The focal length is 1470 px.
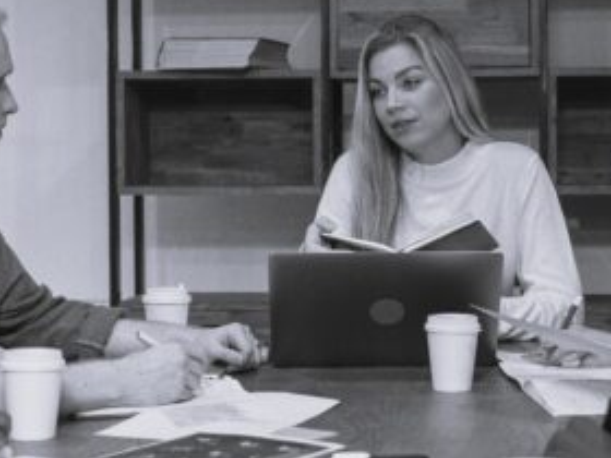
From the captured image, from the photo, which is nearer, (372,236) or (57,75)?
(372,236)

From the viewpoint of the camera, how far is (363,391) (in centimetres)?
195

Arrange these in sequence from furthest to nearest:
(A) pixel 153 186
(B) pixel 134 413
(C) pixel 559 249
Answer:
(A) pixel 153 186, (C) pixel 559 249, (B) pixel 134 413

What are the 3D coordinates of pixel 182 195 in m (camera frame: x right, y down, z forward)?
(-0.33, -0.09, 3.96)

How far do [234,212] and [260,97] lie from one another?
0.34m

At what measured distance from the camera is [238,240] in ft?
13.5

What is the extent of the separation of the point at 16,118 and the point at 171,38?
595 millimetres

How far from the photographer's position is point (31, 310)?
2.39 metres

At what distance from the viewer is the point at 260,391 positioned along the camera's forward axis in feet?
6.46

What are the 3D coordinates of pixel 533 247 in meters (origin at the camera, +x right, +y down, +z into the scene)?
(0.44, 0.04, 2.83)

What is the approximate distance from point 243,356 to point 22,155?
225 centimetres

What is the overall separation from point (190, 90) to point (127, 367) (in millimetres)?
2273

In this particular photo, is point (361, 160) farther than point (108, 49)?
No

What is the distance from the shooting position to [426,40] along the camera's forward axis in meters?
3.02

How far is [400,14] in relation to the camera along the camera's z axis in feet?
11.8

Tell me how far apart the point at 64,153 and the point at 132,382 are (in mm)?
2462

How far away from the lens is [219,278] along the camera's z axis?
13.5ft

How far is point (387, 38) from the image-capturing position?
10.0ft

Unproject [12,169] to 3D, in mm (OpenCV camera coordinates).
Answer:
(-833, -172, 4223)

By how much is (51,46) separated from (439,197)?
62.0 inches

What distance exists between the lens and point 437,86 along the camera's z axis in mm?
3003

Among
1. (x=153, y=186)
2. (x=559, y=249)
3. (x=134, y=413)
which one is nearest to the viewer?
(x=134, y=413)

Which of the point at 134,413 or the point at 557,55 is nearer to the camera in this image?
the point at 134,413
